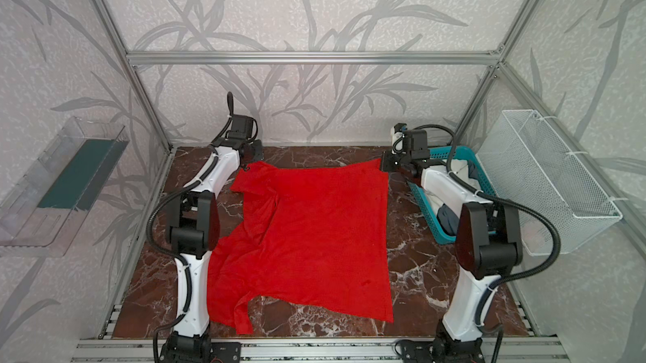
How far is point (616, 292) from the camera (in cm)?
64.2
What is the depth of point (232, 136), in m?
0.828
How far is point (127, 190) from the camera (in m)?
1.021
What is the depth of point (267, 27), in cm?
91.7
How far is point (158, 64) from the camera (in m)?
1.008
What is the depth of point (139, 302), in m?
0.845
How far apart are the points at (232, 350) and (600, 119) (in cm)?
103.1
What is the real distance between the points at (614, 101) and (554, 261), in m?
0.434
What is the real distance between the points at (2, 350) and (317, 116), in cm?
105.6
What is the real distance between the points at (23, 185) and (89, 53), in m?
0.414
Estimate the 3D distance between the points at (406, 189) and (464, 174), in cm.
19.8
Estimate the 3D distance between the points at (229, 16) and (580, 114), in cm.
96.2
